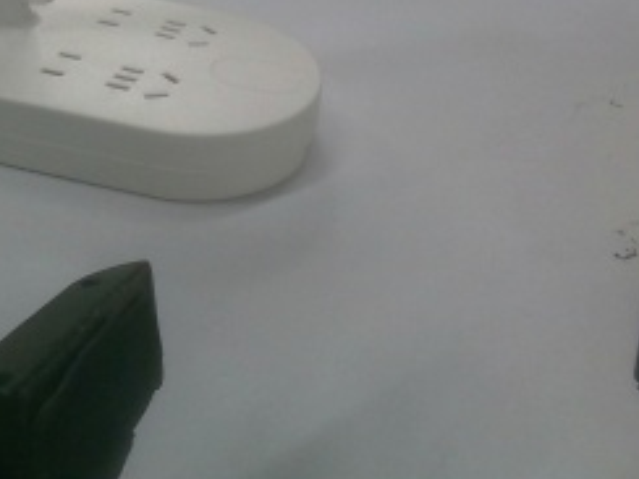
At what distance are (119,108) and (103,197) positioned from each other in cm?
3.3

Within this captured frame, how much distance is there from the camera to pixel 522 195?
24.0 centimetres

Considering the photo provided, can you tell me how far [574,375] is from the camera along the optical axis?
175mm

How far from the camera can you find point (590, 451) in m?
0.156

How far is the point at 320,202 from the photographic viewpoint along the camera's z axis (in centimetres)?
22.0

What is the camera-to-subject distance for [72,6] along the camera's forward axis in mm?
244

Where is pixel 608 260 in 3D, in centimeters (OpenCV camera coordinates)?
(11.3, 0.8, 21.6)

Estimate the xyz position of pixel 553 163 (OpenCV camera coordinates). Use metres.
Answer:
(0.109, -0.035, 0.260)

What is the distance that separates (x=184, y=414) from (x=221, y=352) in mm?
22

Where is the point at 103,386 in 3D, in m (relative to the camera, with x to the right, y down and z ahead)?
(-0.028, 0.019, 0.074)

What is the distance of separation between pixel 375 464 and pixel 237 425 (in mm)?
38

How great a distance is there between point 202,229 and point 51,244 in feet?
0.160

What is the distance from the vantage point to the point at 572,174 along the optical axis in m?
0.256

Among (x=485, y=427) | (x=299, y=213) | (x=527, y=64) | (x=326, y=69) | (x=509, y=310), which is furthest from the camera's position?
(x=527, y=64)

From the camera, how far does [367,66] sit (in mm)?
304

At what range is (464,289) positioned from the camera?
196 mm

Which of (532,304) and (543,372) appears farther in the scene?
(532,304)

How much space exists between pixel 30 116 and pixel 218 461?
131 millimetres

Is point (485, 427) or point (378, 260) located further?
point (378, 260)

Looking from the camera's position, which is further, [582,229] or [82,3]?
[82,3]

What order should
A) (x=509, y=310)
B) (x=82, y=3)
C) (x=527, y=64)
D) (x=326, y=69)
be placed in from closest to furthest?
(x=509, y=310)
(x=82, y=3)
(x=326, y=69)
(x=527, y=64)

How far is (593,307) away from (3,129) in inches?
8.46

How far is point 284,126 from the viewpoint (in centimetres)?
20.6
